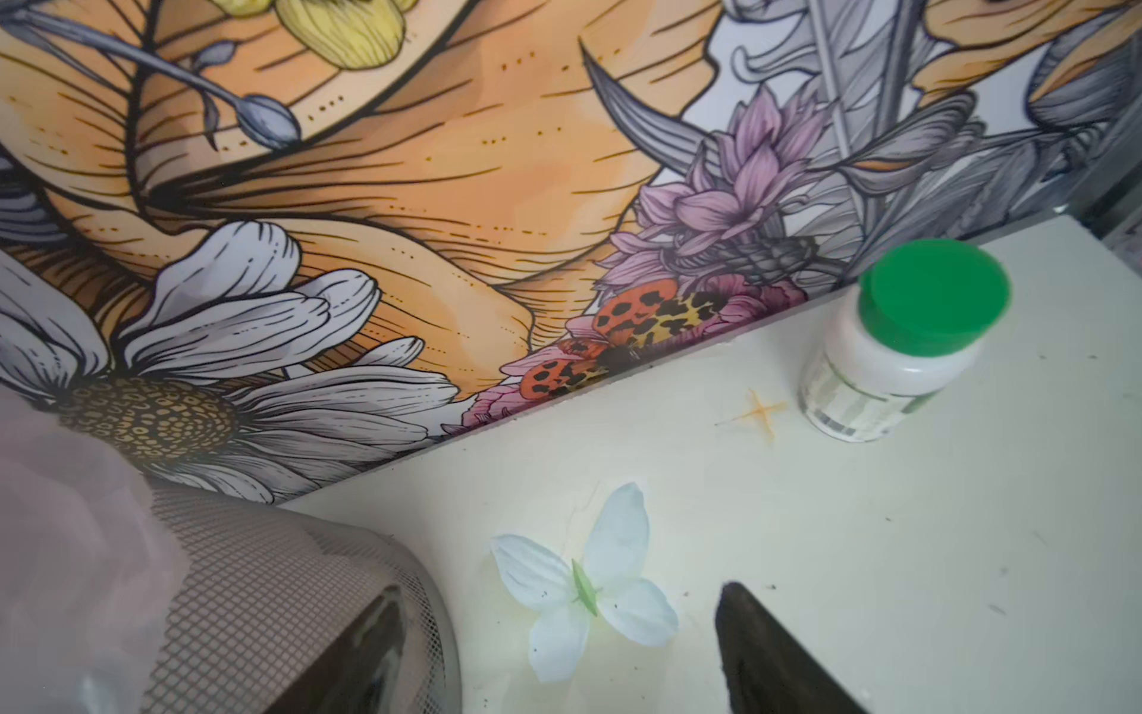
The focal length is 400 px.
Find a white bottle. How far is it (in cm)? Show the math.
Pixel: (910, 323)
Edges: (855, 286), (943, 387)
Size in the image = √((943 − 855)² + (387 − 286)²) = 134 px
True size ≈ 5.1 cm
Distance from the camera = focal length × true size ÷ size in the image = 400 × 5.1 ÷ 134 = 15.2 cm
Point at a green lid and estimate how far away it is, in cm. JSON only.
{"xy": [937, 288], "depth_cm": 14.6}
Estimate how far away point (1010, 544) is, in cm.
18.7
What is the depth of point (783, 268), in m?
0.253
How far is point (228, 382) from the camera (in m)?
0.219
